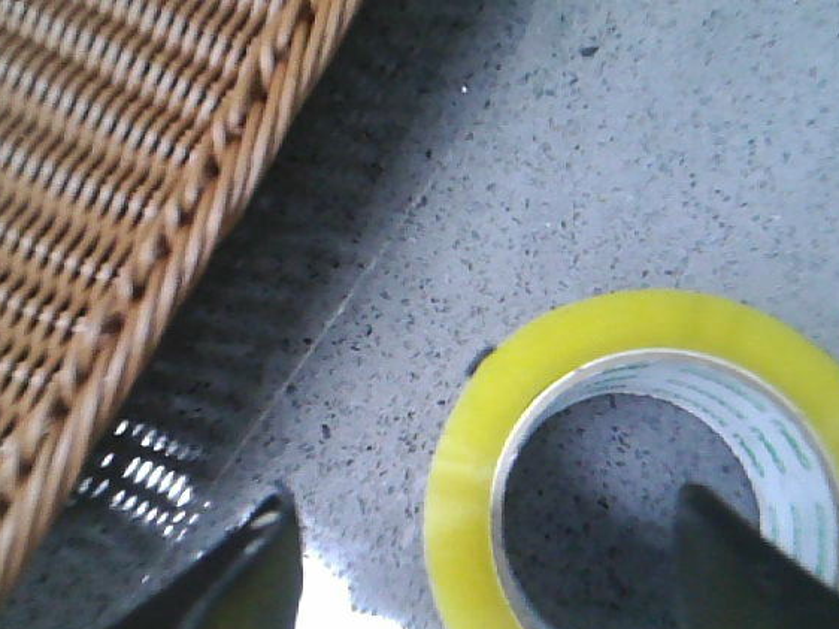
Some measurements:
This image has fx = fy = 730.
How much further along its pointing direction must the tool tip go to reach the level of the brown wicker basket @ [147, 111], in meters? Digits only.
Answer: 0.154
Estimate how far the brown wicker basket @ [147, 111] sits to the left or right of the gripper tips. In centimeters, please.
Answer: left: 10.6
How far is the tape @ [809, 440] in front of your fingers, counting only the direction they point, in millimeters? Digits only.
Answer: 60
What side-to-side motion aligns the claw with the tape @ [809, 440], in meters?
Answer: right: 0.081
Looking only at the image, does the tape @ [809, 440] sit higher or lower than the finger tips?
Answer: higher
